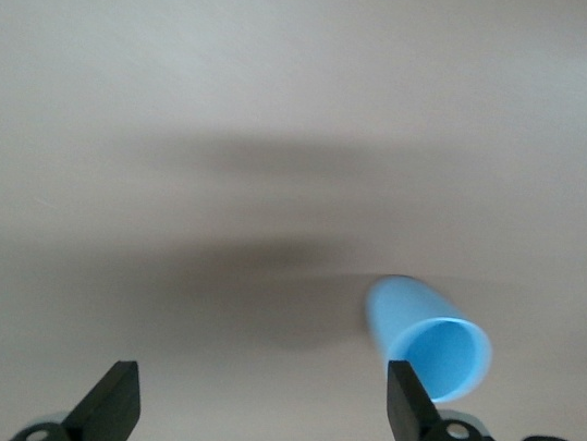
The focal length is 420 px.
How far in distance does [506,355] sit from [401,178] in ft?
0.828

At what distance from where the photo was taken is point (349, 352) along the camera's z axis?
0.457 meters

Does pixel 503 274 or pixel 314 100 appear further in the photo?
pixel 503 274

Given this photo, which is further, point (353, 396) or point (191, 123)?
point (353, 396)

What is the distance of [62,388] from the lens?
43.3 cm

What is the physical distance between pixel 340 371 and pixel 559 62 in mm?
371

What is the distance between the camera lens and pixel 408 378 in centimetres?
13.4

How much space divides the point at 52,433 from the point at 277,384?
37.9cm

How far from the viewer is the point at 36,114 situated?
343 mm

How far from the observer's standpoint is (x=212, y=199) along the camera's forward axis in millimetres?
382

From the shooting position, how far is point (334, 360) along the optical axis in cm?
45.9

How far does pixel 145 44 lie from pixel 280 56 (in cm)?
10.9

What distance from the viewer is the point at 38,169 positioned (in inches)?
14.08

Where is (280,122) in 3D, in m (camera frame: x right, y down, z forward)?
(-0.011, -0.085, 0.366)

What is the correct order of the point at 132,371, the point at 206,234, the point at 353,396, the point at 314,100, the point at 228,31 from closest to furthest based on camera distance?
the point at 132,371 < the point at 228,31 < the point at 314,100 < the point at 206,234 < the point at 353,396

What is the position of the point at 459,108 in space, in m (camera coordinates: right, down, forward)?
(0.149, -0.101, 0.378)

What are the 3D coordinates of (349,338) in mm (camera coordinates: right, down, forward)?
(59, 124, 450)

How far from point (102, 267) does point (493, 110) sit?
389 mm

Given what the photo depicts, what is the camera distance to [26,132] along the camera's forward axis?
34.7 centimetres

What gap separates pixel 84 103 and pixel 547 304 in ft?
1.646

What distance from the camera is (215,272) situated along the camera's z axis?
40.6 cm

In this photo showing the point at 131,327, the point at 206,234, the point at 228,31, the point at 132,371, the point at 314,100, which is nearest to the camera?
the point at 132,371

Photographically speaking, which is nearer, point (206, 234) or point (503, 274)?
point (206, 234)
